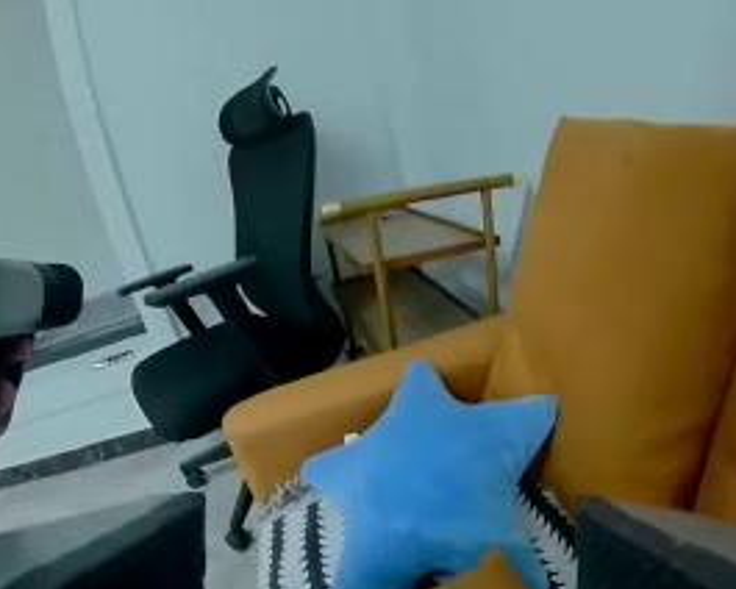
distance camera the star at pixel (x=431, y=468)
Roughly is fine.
45 centimetres.
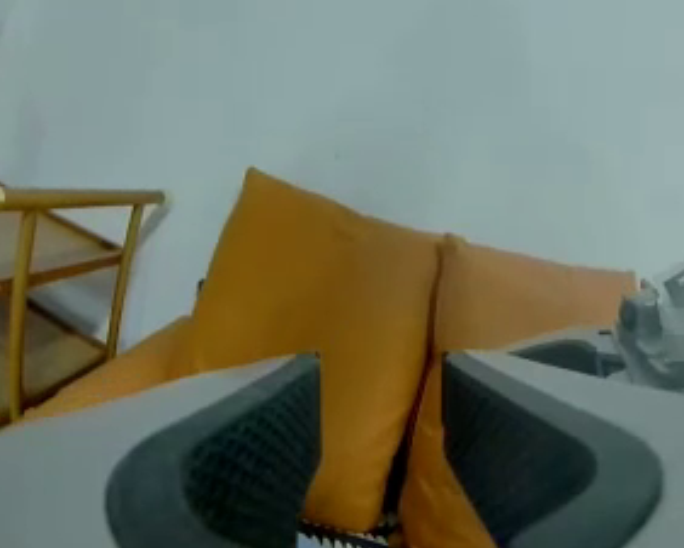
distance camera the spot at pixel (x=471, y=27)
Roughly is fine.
53 centimetres.
